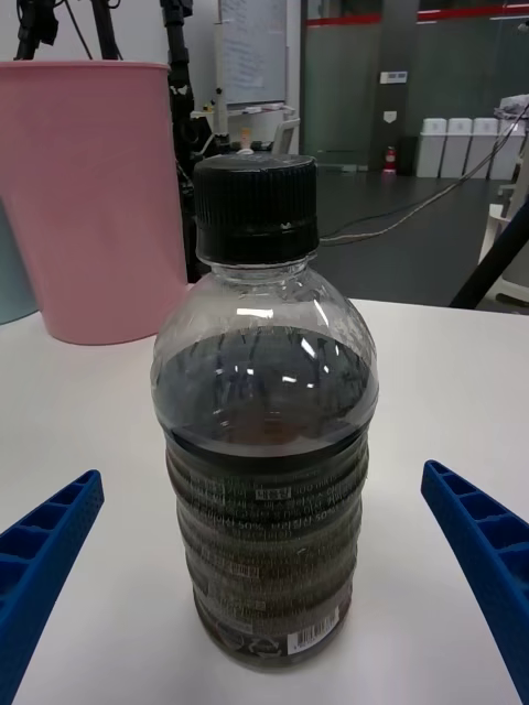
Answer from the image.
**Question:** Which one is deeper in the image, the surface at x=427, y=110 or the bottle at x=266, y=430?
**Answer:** the surface at x=427, y=110

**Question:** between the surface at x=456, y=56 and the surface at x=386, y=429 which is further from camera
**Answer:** the surface at x=456, y=56

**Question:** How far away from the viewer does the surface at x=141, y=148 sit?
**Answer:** about 0.34m

